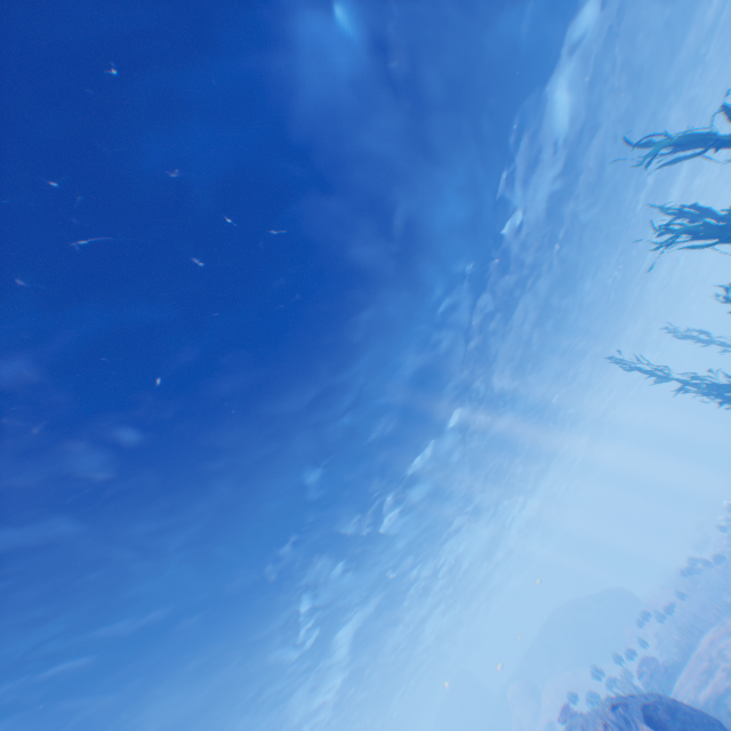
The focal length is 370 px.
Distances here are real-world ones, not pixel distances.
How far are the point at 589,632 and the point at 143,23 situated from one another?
4804cm

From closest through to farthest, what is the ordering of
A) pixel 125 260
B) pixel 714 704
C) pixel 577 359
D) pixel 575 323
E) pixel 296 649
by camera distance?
1. pixel 125 260
2. pixel 714 704
3. pixel 296 649
4. pixel 575 323
5. pixel 577 359

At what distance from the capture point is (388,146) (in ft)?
29.8

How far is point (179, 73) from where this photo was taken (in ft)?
19.6

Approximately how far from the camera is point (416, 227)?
35.7 ft

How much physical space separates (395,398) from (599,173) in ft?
46.5

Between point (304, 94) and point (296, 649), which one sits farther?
point (296, 649)

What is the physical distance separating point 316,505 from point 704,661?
13.3 m

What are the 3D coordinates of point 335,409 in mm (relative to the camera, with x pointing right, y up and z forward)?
(-998, -1449, 12047)

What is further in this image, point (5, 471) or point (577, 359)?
point (577, 359)

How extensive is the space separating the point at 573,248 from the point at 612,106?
587cm

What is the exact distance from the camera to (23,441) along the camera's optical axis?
6.79 meters

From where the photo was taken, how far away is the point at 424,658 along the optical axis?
3775cm

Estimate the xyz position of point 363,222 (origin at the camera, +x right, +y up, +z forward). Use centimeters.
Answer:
(-4, 376, 958)

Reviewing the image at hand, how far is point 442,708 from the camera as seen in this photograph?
151ft

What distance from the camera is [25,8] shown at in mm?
4742

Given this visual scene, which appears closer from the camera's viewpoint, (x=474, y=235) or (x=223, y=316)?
(x=223, y=316)

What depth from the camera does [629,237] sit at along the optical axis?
23109mm

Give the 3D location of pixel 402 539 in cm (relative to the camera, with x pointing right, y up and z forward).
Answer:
(208, -975, 2047)

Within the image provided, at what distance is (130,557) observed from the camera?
9.41m

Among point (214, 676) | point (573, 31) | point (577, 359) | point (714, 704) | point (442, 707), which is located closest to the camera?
point (714, 704)

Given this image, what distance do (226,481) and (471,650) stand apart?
66463 millimetres

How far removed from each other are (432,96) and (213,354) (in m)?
8.44
